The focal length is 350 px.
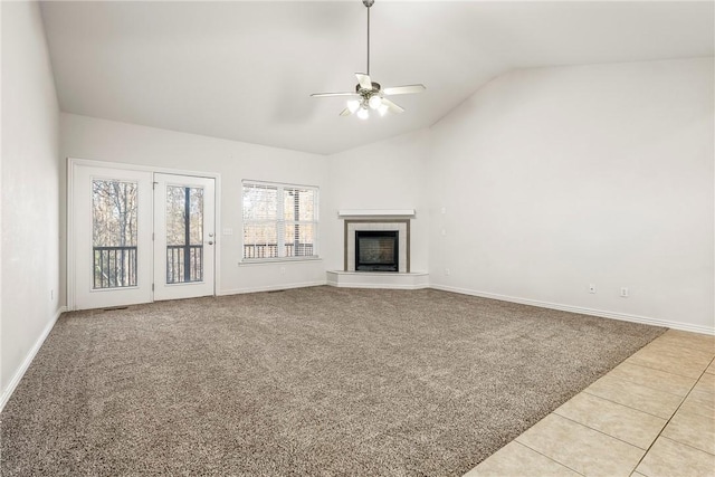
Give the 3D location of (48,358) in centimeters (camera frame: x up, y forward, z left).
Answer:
(-98, 288, 254)

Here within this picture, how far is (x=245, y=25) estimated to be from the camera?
343 cm

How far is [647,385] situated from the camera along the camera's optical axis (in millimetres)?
2447

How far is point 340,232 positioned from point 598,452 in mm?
5738

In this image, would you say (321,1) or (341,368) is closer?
(341,368)

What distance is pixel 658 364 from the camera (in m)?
2.86

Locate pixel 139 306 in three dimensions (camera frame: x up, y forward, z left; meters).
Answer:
(-0.95, 4.89, 3.05)

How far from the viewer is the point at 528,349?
10.4ft

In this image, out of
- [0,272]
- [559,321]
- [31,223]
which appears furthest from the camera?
[559,321]

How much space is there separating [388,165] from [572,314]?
3.99 meters

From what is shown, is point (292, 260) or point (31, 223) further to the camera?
point (292, 260)

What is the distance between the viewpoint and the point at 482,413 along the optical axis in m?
2.03

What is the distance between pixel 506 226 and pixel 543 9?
2878mm

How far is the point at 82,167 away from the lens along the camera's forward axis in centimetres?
470

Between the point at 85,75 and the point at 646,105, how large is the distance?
6.37m

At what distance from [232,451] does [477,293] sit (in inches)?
193

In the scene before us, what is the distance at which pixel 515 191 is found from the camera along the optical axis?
532 cm

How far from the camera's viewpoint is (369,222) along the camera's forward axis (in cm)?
698

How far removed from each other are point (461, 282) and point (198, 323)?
418 centimetres

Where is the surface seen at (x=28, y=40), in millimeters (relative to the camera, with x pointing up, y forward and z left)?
(1467, 2598, 2440)

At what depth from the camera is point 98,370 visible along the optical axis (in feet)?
8.69

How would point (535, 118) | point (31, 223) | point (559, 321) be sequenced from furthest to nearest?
point (535, 118) → point (559, 321) → point (31, 223)

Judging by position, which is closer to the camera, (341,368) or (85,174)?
(341,368)
